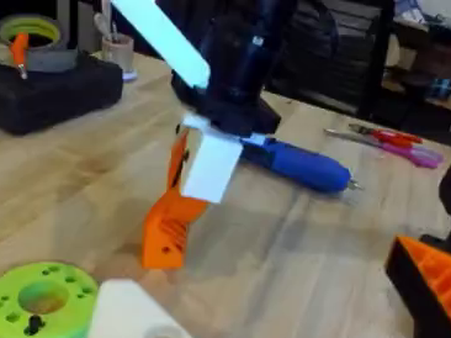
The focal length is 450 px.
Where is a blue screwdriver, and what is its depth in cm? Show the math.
Location: (297, 164)
Endpoints: (297, 181), (307, 151)
Span in pixels = √((307 − 297)² + (181 − 151)²) = 32 px
Real span ≈ 4.3 cm
Distance from the camera = focal length × real span / span in pixels = 450 × 4.3 / 32 = 60.5 cm
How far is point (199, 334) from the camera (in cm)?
37.3
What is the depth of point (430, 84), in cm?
170.5
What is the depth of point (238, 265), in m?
0.46
